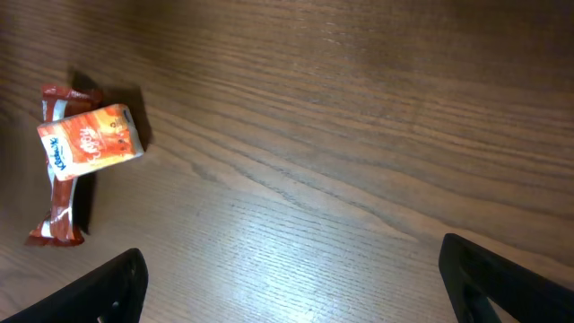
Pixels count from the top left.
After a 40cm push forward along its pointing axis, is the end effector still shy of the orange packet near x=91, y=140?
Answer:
no
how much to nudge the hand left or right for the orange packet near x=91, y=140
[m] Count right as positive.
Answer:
-0.173
